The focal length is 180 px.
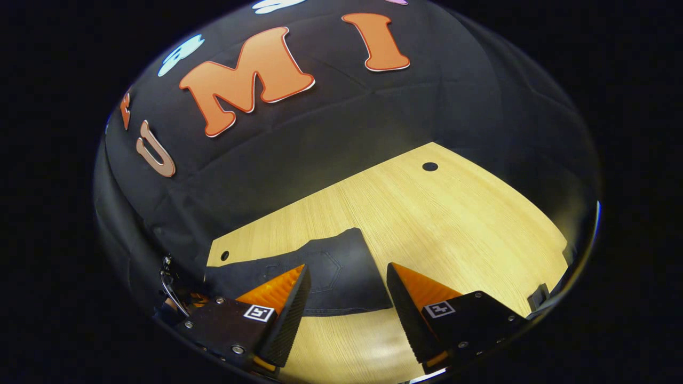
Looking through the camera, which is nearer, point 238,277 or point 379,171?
point 238,277

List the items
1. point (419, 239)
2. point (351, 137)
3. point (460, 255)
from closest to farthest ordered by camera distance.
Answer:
point (460, 255) → point (419, 239) → point (351, 137)

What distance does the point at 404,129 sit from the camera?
0.54 metres

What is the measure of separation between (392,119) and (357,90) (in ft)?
0.55

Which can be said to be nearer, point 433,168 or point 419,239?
point 419,239

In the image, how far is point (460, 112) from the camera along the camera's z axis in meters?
0.51

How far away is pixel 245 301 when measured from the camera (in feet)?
0.25

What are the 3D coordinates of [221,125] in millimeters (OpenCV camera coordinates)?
(-353, -234, 367)

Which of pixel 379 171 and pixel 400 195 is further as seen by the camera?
pixel 379 171

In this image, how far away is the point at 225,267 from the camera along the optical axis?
1.504ft

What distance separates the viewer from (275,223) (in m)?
0.58

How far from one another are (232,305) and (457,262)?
0.38 m

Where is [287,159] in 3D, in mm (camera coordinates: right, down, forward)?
(-175, -134, 514)

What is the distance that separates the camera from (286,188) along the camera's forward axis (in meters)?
0.59

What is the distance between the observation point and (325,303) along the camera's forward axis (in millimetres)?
289

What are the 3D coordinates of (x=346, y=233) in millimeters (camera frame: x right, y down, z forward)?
(10, 108, 431)

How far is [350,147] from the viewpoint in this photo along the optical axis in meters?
0.55

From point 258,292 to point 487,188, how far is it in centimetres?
57.7

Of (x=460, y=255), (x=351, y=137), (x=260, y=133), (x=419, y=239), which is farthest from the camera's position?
(x=351, y=137)

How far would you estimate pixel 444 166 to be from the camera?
512 mm

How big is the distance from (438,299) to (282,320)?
94mm

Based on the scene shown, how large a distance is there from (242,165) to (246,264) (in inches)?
14.22

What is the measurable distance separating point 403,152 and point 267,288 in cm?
65.2
